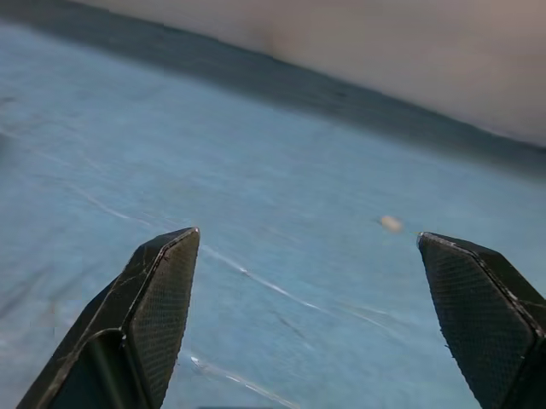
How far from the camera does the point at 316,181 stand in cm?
30.9

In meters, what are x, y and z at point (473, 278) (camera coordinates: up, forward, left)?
(-0.017, 0.077, -0.047)

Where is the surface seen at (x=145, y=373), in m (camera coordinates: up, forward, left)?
(-0.033, 0.065, 0.024)

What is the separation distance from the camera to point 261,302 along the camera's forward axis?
196 millimetres

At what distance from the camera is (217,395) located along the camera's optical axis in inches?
6.03

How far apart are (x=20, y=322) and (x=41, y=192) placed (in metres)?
0.108

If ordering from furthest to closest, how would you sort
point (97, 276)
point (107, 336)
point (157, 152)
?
point (157, 152)
point (97, 276)
point (107, 336)

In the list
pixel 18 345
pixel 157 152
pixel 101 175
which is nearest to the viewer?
pixel 18 345

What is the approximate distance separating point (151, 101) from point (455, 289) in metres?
0.380

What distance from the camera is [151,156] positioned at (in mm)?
298

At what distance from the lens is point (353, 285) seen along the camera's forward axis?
0.217 meters

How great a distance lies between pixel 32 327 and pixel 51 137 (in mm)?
196

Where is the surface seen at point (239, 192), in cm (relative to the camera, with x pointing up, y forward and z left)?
(1.0, 27.6, 2.4)

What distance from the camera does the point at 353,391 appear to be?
165 millimetres

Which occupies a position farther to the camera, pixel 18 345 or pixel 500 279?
pixel 18 345

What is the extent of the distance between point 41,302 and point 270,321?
0.394 ft

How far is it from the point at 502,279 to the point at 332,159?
0.285 m

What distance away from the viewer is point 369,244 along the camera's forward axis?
0.251 m

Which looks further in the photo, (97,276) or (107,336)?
(97,276)

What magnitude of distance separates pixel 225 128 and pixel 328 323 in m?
0.245

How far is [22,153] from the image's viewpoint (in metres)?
0.270

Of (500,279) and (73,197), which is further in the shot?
(73,197)

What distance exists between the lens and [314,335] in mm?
185
